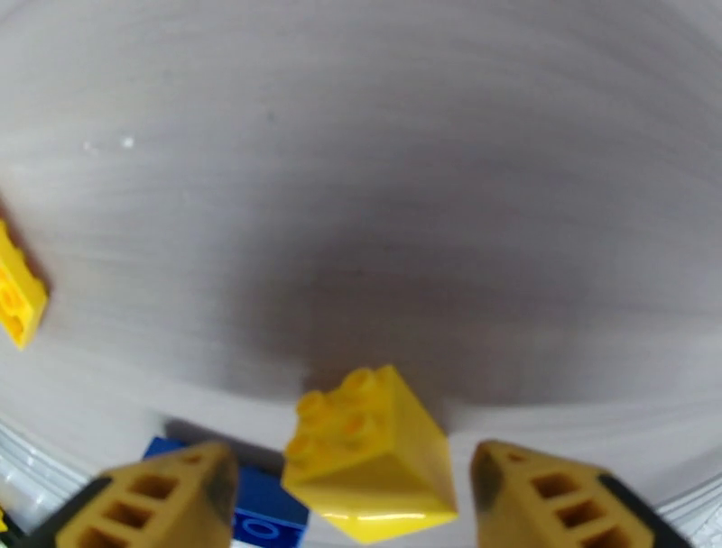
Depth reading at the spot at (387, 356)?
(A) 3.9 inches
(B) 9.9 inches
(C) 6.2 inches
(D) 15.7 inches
(A)
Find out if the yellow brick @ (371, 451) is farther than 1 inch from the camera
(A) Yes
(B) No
(A)
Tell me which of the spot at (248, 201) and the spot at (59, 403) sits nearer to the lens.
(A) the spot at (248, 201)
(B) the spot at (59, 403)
(A)
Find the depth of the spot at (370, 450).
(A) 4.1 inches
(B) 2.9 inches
(B)
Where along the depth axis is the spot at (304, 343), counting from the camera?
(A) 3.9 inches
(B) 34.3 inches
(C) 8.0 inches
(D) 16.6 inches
(A)
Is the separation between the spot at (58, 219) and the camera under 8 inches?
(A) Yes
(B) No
(A)
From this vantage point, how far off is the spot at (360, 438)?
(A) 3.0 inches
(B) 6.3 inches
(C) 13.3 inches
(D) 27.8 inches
(A)
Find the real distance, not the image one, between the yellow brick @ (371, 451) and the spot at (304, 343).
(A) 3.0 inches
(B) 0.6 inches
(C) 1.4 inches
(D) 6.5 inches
(C)
